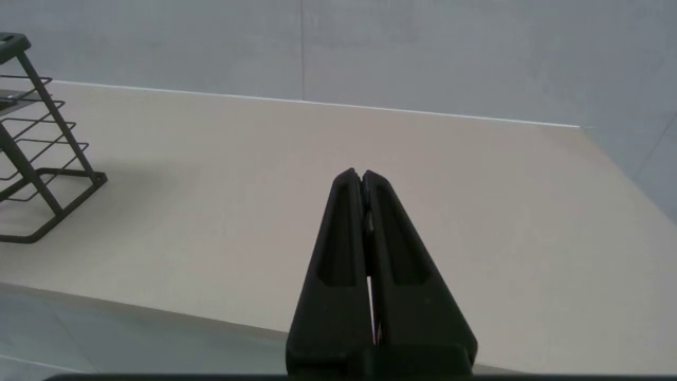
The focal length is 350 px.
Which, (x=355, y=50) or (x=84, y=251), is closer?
(x=84, y=251)

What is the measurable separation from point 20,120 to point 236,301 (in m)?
0.579

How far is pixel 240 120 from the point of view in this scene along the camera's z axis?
63.1 centimetres

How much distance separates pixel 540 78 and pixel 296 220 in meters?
0.639

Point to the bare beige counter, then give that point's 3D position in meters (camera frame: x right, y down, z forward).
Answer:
[212,191], at (-0.168, 0.001, 0.477)

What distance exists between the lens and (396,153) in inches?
22.13

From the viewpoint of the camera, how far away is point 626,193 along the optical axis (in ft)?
1.674

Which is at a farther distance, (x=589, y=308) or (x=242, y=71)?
(x=242, y=71)

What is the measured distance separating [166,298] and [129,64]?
0.723 meters

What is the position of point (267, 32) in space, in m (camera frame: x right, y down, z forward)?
(-0.146, -0.345, 0.754)

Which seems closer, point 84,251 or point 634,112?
point 84,251

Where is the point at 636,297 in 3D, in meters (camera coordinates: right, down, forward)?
(0.330, 0.117, 0.372)

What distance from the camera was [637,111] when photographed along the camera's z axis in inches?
29.60

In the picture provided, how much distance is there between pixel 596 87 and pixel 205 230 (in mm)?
829

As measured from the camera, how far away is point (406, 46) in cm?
73.3

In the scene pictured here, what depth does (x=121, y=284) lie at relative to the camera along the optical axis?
1.197 feet

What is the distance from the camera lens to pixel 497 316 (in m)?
0.350

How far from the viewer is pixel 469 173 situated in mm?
533

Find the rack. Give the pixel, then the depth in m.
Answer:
[43,159], 0.524 m
